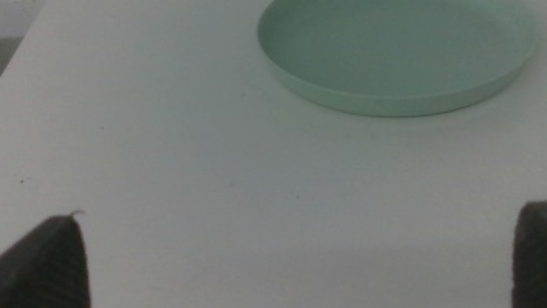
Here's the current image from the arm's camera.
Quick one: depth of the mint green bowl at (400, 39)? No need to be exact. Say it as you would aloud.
forty-eight centimetres

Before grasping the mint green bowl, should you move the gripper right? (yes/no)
yes

